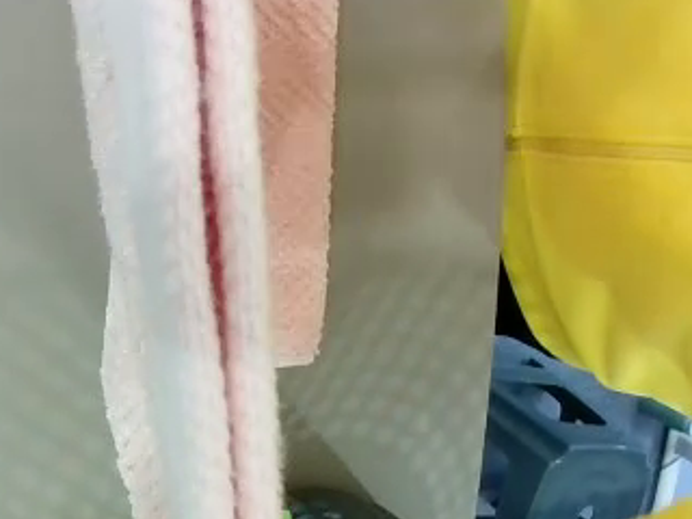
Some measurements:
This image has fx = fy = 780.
The real-world distance between pixel <675, 128> and pixel <561, 219> is approximately 13.0 cm.
The depth at pixel <604, 478> is 126.7 cm.
In camera coordinates, pixel <1, 377> has a depth of 44.3 cm.
Given pixel <554, 431> and pixel <675, 128>, the farther one from the lens is pixel <554, 431>.
The depth at pixel <682, 312> is 43.6 cm.
